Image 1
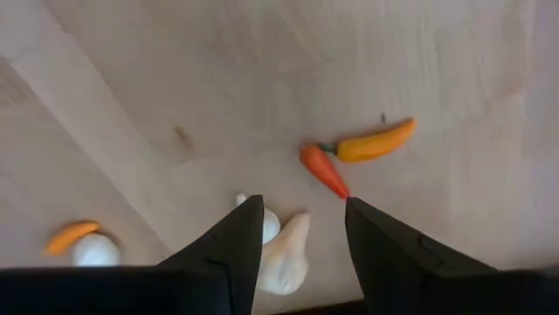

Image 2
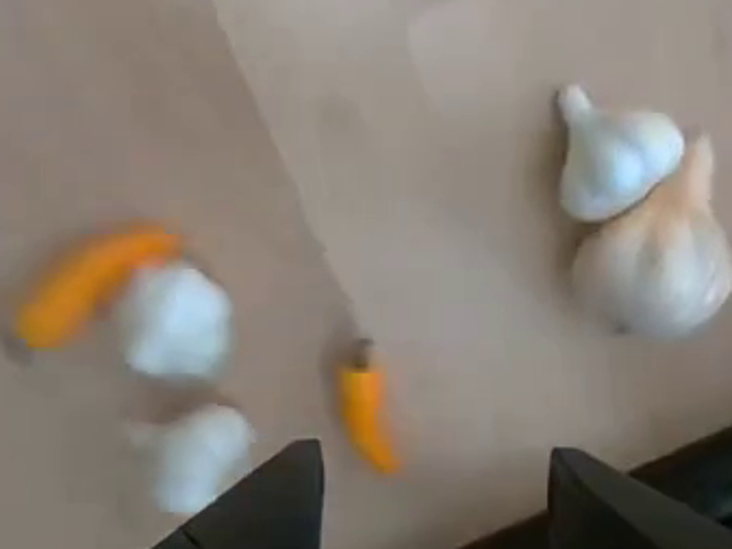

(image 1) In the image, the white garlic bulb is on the left.
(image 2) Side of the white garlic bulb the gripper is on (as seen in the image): left
